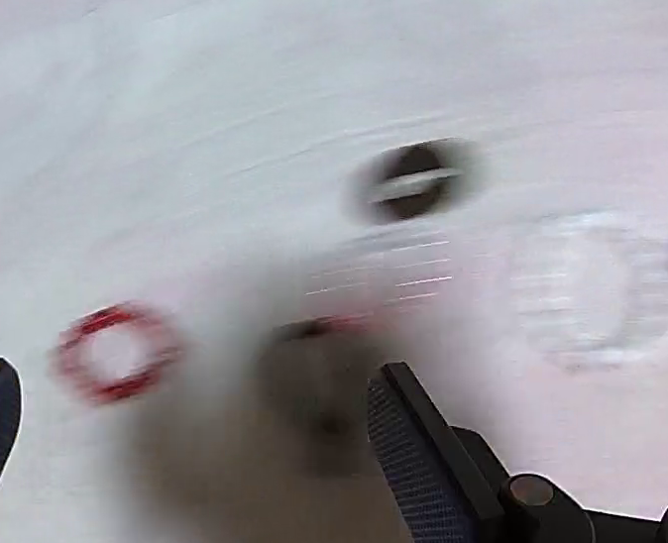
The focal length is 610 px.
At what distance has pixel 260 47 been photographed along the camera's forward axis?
1.302ft

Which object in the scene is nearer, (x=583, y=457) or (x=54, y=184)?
(x=583, y=457)

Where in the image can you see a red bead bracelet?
(121, 353)

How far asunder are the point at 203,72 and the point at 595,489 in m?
0.352

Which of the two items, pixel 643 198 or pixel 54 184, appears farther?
pixel 54 184

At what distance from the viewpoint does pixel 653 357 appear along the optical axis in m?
0.202

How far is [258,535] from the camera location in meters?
0.209

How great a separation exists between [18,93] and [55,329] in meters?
0.335

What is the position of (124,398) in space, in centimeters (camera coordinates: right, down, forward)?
(-9.3, 6.0, 26.2)

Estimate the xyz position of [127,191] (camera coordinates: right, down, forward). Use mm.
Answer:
(-123, -47, 348)

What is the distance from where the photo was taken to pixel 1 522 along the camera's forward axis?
0.240 metres

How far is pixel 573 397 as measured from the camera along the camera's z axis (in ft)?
0.670

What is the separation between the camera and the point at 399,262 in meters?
0.258

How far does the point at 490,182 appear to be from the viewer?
266 millimetres

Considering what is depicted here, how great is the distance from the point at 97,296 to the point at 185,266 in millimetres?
54

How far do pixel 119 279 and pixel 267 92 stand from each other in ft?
0.481

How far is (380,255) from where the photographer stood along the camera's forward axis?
0.263 metres

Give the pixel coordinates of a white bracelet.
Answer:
[590,289]

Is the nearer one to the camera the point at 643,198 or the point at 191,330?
the point at 643,198
